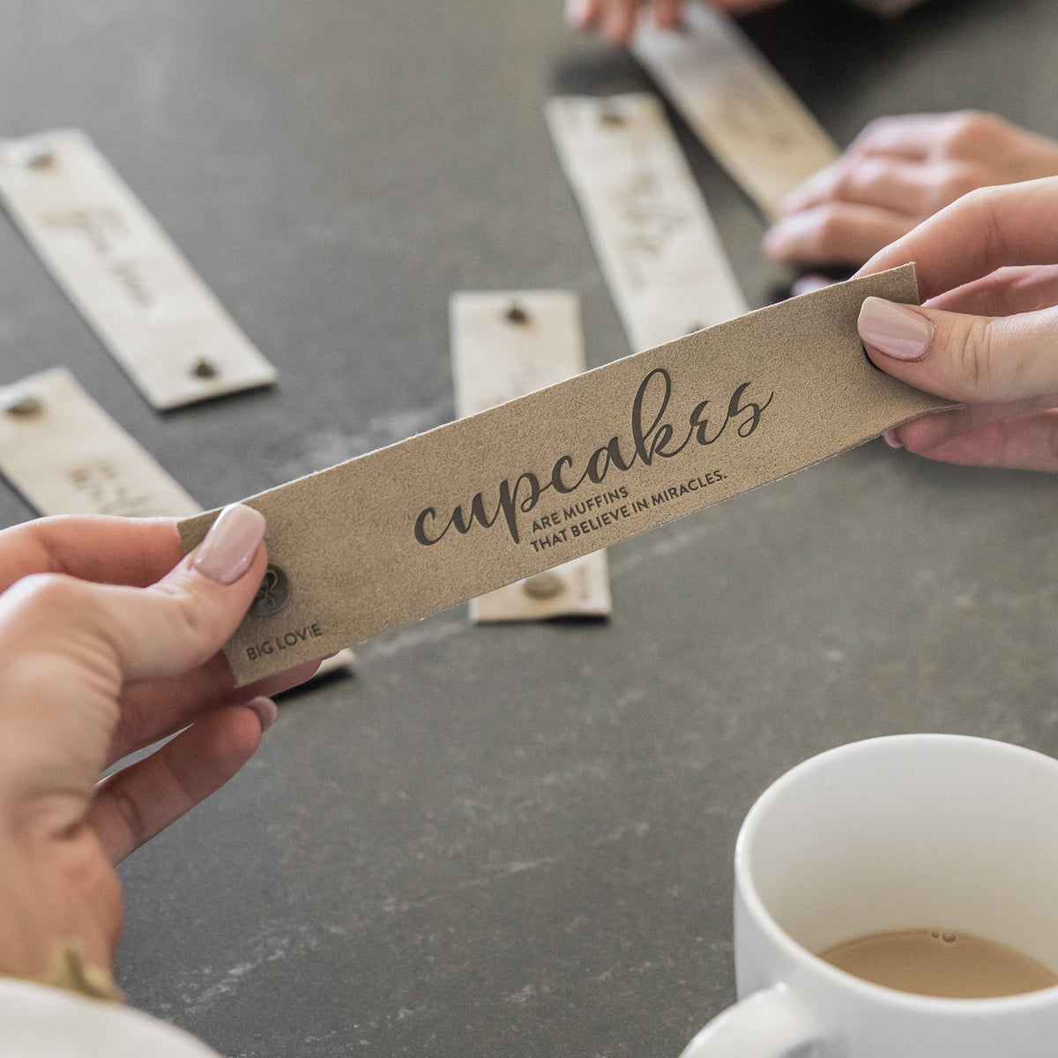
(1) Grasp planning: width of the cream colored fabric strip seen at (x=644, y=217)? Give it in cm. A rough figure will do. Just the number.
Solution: 4
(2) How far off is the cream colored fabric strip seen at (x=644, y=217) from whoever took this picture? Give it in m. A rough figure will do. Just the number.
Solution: 0.70
